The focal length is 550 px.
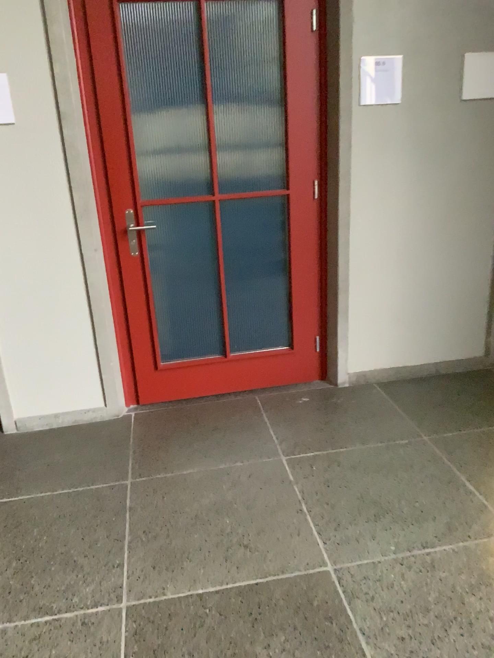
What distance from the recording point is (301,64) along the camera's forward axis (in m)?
2.64

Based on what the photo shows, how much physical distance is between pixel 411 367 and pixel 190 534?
1.75m

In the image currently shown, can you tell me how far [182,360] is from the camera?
9.90 ft

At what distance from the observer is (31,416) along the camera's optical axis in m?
2.87

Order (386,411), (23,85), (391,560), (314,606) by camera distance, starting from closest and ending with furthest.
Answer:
(314,606) → (391,560) → (23,85) → (386,411)

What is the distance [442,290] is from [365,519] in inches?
60.8

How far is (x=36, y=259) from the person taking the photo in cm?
264

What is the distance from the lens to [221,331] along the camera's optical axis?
300 cm

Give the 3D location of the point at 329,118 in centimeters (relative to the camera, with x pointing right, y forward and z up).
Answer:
(41, 267, 99)

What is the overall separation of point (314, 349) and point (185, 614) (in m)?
1.72

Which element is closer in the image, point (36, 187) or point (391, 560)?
point (391, 560)

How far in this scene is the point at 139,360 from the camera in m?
2.96

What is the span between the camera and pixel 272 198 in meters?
2.84

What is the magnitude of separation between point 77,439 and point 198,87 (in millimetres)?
1832

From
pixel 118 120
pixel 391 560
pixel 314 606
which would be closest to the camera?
pixel 314 606

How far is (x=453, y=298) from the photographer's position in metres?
3.14

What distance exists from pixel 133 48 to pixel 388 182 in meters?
1.75

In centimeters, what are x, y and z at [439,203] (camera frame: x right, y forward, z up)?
(104, 294, 64)

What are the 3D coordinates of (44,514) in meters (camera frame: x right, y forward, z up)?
(-0.81, 2.19, -0.77)

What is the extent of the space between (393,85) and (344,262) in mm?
906

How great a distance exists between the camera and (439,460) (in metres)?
2.40

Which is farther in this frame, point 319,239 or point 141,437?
point 319,239

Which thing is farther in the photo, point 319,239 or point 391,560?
point 319,239
